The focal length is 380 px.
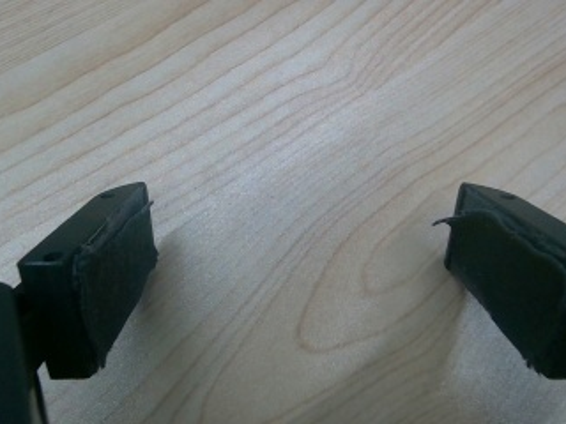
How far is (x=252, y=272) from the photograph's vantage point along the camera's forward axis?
9.9 centimetres

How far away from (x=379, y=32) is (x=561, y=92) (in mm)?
64

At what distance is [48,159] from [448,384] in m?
0.12

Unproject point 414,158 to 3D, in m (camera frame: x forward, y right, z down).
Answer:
(0.117, 0.040, -0.016)

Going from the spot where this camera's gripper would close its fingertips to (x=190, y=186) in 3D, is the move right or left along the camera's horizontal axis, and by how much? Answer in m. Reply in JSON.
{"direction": "left", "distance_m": 0.034}

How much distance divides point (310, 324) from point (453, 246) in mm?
39

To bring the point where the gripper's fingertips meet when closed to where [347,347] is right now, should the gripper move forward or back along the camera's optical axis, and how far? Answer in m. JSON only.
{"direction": "back", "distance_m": 0.020}

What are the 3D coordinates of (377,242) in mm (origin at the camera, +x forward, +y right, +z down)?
(104, 25, 8)

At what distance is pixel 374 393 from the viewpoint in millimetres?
88

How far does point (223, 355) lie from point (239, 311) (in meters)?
0.01

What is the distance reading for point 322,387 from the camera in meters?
0.09

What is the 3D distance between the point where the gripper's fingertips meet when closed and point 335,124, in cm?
3.6

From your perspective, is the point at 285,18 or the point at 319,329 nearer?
the point at 319,329

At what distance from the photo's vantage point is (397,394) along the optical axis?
88mm

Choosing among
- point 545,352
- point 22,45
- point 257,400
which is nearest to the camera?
point 545,352

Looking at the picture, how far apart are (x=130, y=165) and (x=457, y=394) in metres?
0.10

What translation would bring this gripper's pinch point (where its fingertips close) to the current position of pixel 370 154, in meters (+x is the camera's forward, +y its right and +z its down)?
(0.004, 0.019, -0.024)

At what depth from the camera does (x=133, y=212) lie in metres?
0.08

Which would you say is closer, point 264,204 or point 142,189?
point 142,189

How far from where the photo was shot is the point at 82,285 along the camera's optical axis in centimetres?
6.1

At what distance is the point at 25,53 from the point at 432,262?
14.9 cm

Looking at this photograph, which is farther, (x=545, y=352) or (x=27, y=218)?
(x=27, y=218)

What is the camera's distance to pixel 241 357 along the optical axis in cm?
9.0

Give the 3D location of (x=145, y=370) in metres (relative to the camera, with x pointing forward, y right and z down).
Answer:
(0.088, -0.032, 0.037)

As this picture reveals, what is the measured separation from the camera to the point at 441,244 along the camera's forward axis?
105 millimetres

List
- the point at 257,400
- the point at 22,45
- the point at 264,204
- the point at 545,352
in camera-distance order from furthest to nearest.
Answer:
the point at 22,45
the point at 264,204
the point at 257,400
the point at 545,352

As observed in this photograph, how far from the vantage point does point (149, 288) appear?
0.317ft
